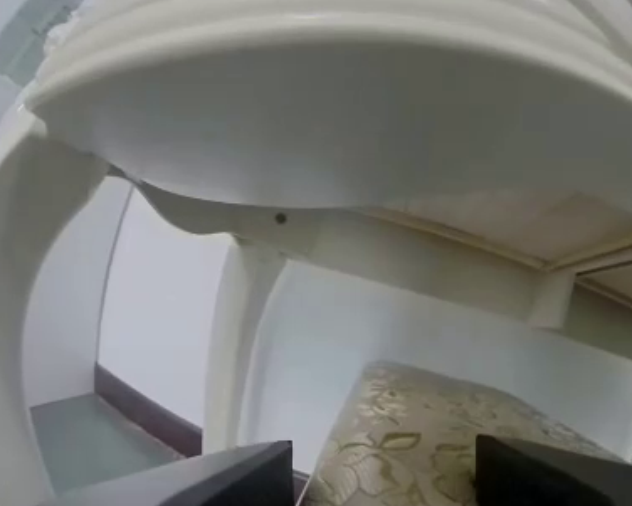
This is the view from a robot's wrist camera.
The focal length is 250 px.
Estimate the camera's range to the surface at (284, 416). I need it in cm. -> Somewhere near 47.6 cm.
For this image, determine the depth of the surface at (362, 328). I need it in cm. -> Close to 45.7 cm.
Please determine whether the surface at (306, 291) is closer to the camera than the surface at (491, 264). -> No
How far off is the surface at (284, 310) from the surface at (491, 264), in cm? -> About 39.1 cm apart.
